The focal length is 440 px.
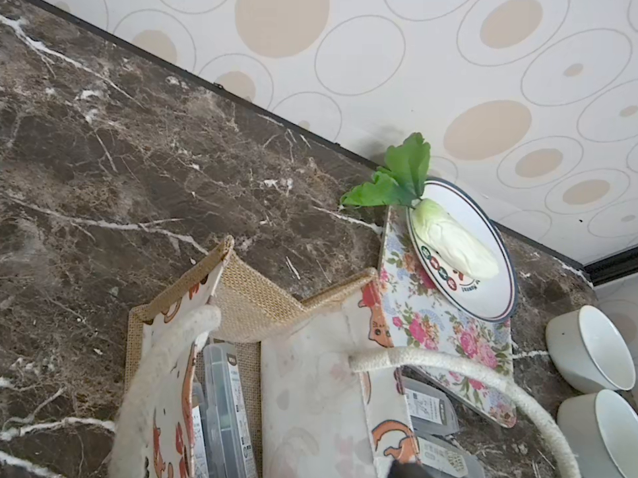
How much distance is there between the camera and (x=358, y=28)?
535 mm

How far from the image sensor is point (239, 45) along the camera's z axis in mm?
528

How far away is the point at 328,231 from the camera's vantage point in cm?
54.6

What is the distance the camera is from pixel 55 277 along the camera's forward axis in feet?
1.039

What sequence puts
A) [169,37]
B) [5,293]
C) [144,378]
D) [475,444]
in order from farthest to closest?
[475,444], [169,37], [5,293], [144,378]

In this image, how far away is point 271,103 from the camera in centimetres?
60.0

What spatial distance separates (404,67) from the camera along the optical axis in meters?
0.587

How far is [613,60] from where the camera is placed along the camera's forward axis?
613mm

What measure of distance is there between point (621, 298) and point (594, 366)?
1.073ft

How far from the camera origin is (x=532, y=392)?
25.99 inches

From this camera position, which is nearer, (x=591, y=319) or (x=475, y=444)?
(x=475, y=444)

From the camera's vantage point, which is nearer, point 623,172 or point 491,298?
point 491,298

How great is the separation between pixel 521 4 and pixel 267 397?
468 mm

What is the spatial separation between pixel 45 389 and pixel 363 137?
0.520 metres

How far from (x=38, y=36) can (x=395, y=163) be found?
0.447m

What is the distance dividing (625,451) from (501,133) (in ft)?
1.323

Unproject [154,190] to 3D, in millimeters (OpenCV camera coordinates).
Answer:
(-162, -45, 412)

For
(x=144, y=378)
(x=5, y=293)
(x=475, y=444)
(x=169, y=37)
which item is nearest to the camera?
(x=144, y=378)

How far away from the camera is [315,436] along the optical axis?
0.331 meters

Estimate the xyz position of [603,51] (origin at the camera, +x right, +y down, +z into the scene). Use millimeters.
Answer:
(309, -199, 600)

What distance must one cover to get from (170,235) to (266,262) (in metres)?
0.108

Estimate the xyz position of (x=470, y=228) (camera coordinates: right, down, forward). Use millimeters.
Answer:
(200, -13, 694)

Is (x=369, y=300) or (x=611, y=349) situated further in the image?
(x=611, y=349)
